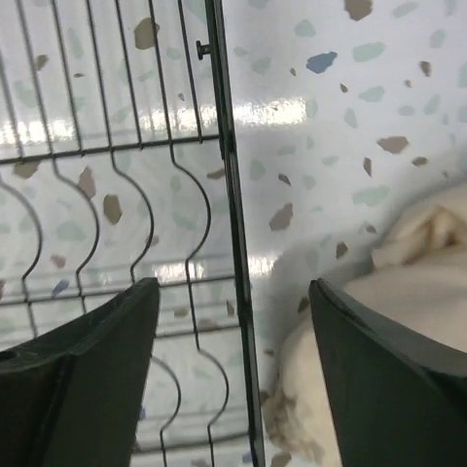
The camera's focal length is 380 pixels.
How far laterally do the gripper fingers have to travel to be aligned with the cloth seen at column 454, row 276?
12.2 cm right
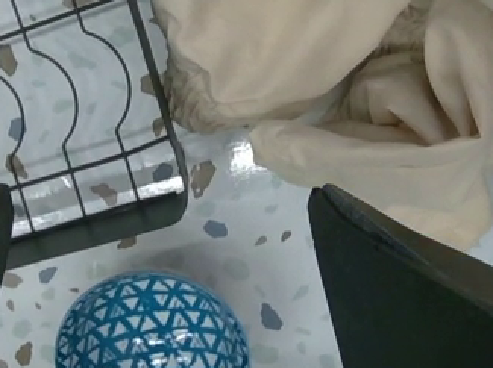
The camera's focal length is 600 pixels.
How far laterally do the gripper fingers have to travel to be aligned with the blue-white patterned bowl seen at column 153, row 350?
0.5 cm left
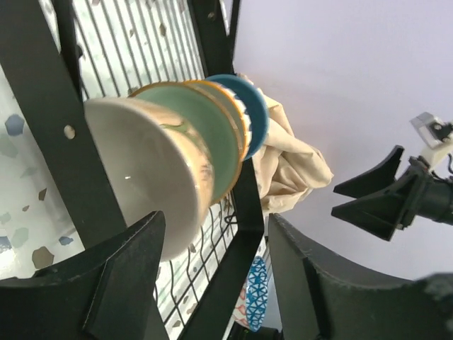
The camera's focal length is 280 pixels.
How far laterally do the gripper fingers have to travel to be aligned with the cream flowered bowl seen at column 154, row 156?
3.6 cm left
